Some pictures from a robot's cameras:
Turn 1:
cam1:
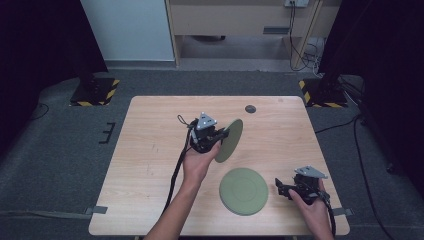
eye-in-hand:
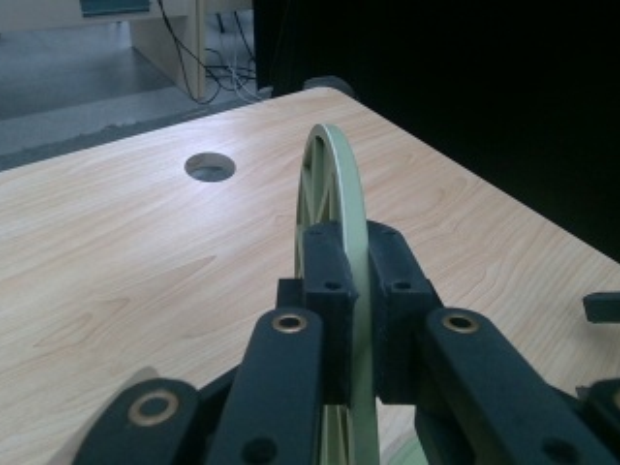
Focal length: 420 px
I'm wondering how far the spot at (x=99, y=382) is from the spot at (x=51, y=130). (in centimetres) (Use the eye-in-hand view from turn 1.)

136.2 centimetres

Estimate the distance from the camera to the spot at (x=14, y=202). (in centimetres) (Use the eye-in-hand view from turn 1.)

33.6 centimetres

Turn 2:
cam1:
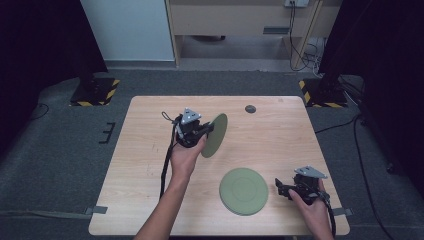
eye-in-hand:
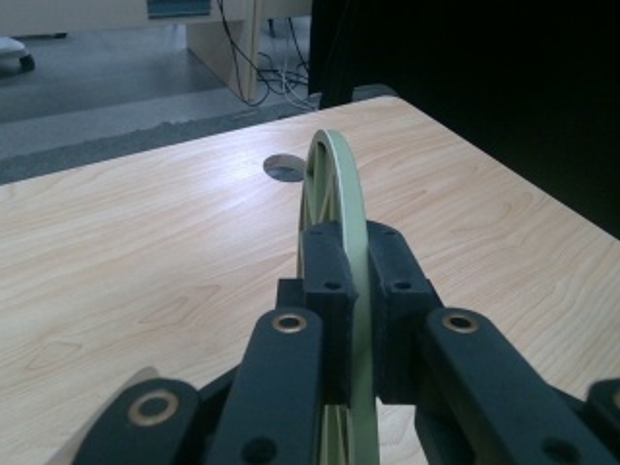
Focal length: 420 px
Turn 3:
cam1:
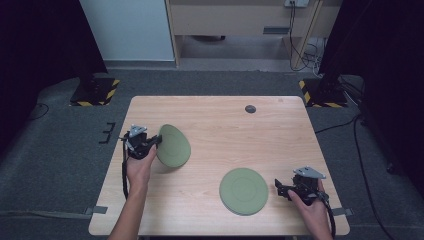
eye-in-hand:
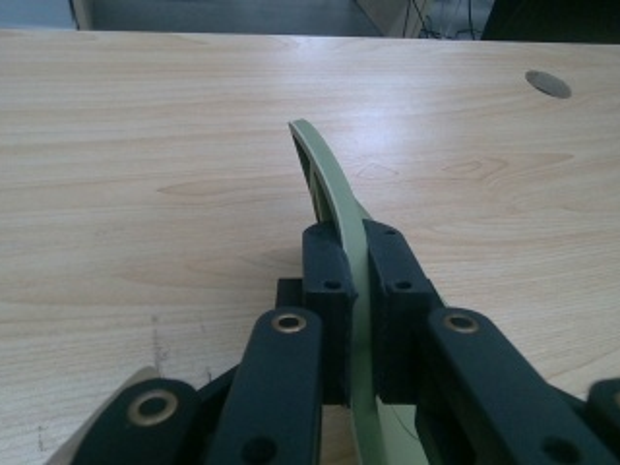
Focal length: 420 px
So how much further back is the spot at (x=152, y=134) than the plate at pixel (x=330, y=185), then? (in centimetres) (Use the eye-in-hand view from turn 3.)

15.3 centimetres

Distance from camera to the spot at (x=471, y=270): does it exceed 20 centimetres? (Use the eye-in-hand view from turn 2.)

yes

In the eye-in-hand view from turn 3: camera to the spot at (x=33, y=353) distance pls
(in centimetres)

17.1 centimetres

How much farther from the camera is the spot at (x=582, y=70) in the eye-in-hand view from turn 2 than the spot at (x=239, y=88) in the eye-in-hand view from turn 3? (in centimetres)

51.7 centimetres

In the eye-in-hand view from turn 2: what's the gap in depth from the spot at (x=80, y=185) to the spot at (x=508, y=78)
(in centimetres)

61.6 centimetres

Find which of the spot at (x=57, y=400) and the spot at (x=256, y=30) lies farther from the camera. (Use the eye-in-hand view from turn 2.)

the spot at (x=256, y=30)

